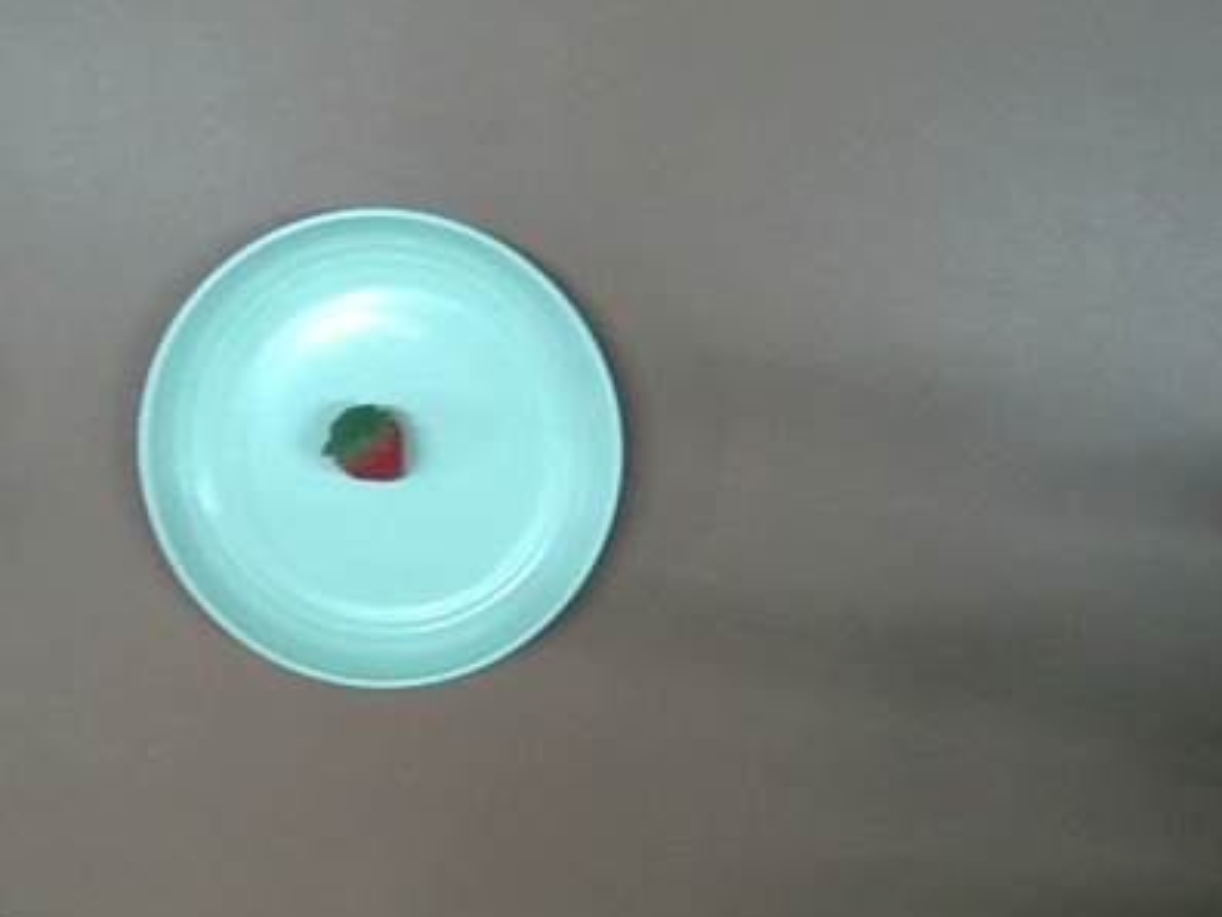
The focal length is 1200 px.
measured distance the plate at pixel (365, 585) to the red strawberry at pixel (365, 439) - 0.07 m
the plate width, estimated - 0.20 m
distance camera to the plate - 0.52 m
